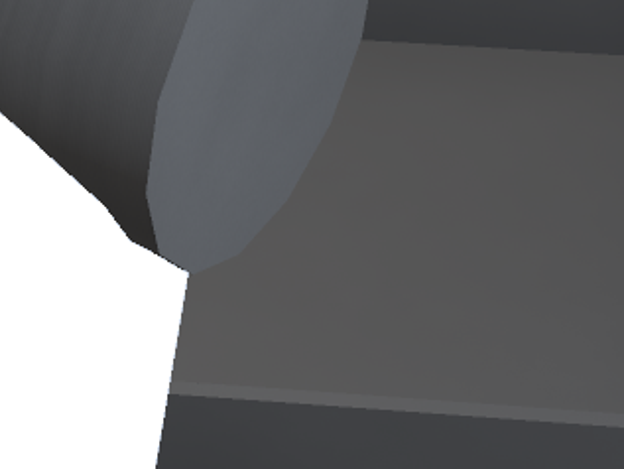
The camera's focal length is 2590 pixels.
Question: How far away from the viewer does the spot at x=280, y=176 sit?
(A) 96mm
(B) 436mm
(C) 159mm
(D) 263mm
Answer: B

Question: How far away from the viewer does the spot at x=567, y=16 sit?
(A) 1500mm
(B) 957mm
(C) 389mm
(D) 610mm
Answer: B

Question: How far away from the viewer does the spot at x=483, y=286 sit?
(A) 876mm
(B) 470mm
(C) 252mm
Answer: A

